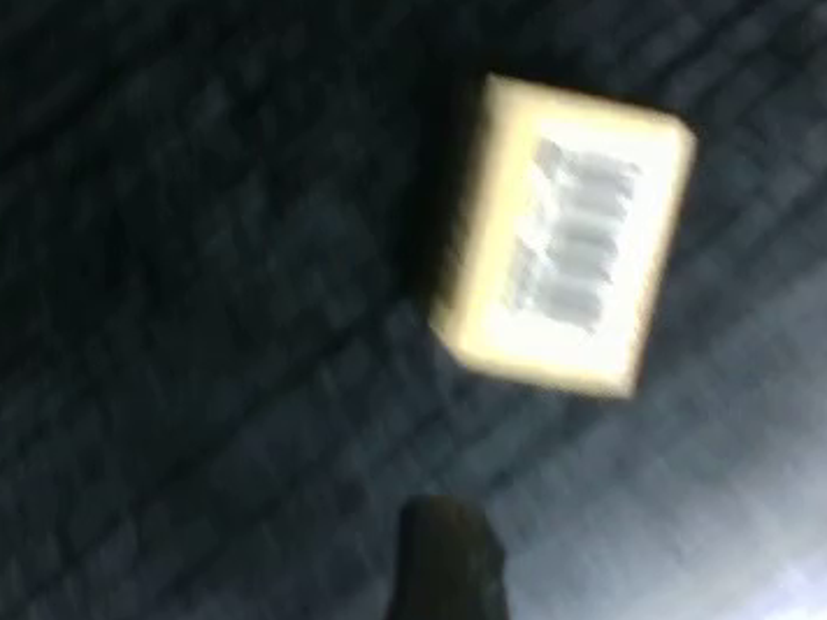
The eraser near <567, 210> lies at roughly 17.0 cm from the camera.
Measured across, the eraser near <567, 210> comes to 2.6 cm.
